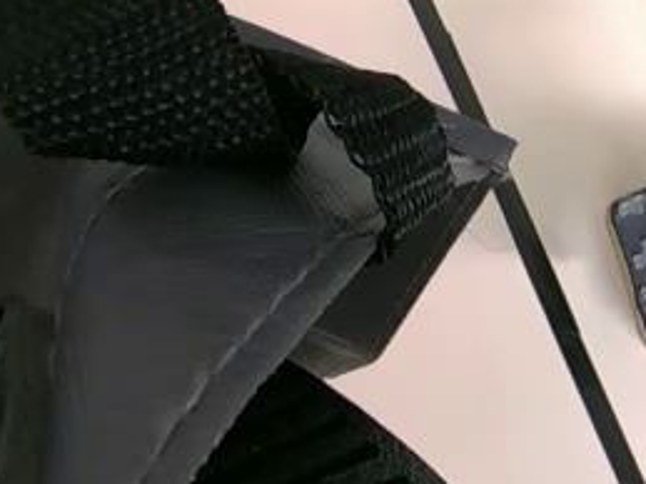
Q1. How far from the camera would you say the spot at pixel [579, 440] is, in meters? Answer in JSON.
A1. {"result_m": 0.506}

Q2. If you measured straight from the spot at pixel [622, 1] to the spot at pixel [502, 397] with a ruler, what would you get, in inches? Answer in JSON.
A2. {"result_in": 12.0}

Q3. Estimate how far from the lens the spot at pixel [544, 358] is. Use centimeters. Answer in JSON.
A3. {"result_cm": 51.3}

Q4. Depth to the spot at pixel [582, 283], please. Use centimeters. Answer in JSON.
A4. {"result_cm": 54.6}

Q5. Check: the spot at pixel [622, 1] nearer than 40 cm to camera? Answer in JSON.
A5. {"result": false}

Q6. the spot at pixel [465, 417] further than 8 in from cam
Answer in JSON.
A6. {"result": true}

